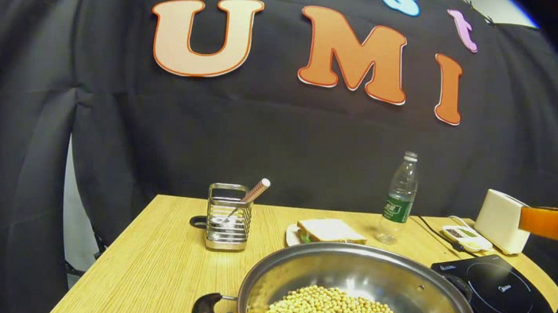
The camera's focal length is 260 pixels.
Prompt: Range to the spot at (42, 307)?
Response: 31.7 centimeters

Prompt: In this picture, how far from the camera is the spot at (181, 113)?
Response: 66.9 centimeters

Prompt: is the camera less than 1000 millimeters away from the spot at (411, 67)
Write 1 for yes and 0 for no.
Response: 1

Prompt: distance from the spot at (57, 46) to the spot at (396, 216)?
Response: 98.2 centimeters

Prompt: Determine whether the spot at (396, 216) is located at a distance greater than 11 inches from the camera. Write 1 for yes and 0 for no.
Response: 1

